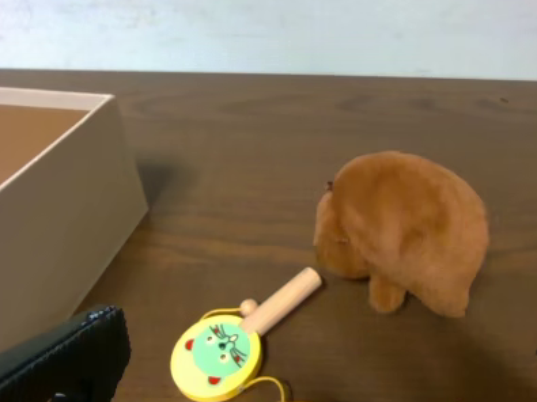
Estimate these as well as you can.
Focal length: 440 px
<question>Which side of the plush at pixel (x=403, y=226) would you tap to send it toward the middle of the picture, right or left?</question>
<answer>Right</answer>
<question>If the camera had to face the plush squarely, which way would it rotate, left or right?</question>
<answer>Right</answer>
